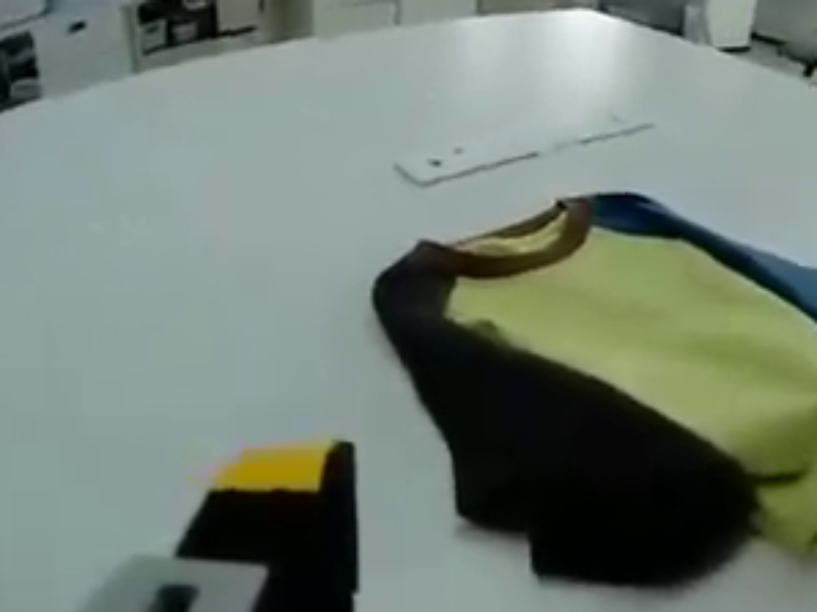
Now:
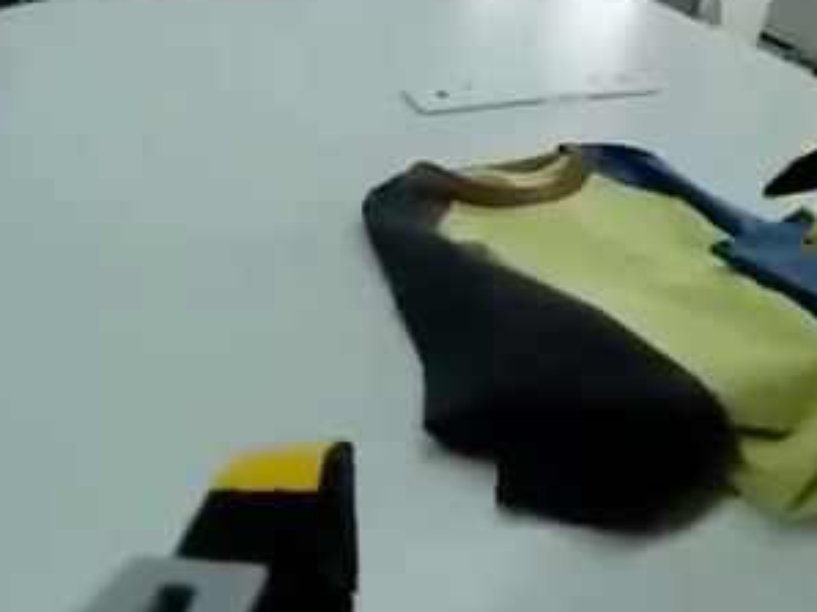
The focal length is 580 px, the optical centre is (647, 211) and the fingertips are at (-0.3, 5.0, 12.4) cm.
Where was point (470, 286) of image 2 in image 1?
[482, 369]
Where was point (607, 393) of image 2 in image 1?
[623, 466]
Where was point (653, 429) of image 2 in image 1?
[668, 493]
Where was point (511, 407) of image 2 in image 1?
[534, 483]
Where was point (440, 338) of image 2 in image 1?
[462, 425]
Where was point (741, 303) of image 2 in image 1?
[746, 348]
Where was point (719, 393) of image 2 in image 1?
[729, 448]
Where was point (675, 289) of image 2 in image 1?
[680, 342]
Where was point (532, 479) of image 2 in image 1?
[562, 548]
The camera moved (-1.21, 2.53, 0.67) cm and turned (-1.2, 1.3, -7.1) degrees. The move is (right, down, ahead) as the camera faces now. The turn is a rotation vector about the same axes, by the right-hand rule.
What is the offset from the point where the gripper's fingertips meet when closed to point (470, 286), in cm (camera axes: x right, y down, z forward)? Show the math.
In image 1: (482, 369)
Lens distortion: too large to triangulate
Estimated depth ≈ 25.2 cm
Right of the camera ≈ -8.0 cm
Down from the camera ≈ 3.4 cm
Offset = (right, down, depth) - fingertips = (-8.0, 3.4, 25.2) - (-0.3, 5.0, 12.4) = (-7.7, -1.6, 12.8) cm
Between the fingers? no
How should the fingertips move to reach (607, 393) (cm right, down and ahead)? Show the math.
In image 1: (623, 466)
Lens distortion: too large to triangulate
Estimated depth ≈ 20.7 cm
Right of the camera ≈ -1.5 cm
Down from the camera ≈ 6.8 cm
Offset = (right, down, depth) - fingertips = (-1.5, 6.8, 20.7) - (-0.3, 5.0, 12.4) = (-1.2, 1.8, 8.3) cm
Between the fingers? no
